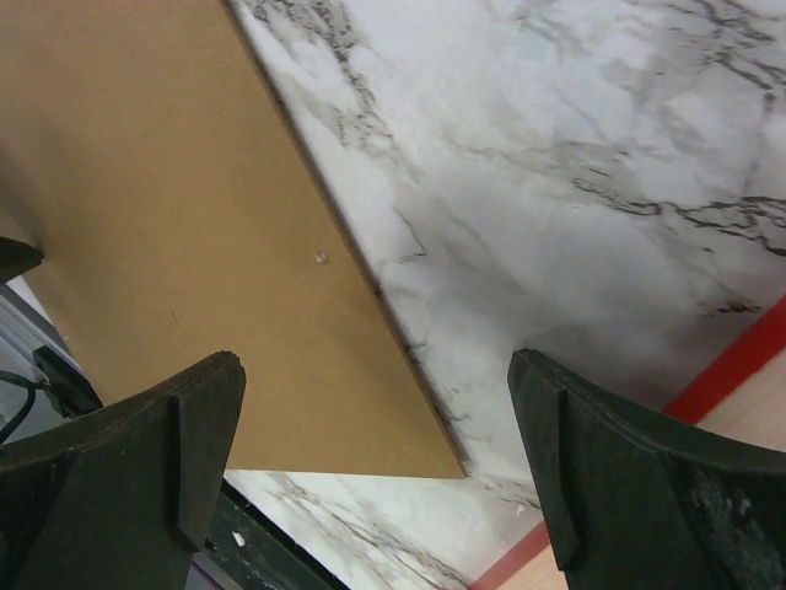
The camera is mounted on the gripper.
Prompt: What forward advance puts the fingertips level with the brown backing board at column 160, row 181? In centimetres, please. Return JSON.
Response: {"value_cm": 9}

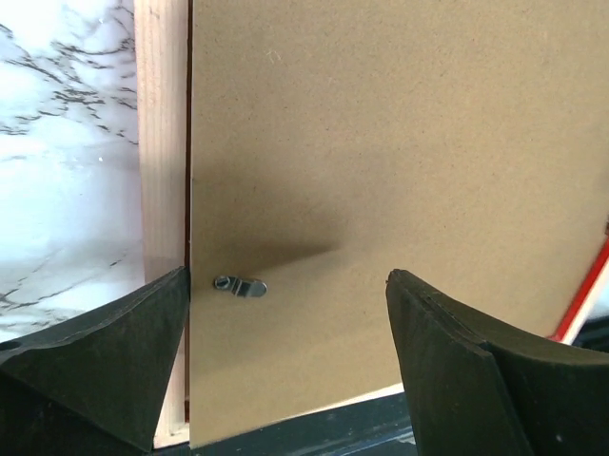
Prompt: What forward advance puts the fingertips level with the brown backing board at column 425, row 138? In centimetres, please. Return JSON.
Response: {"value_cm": 7}

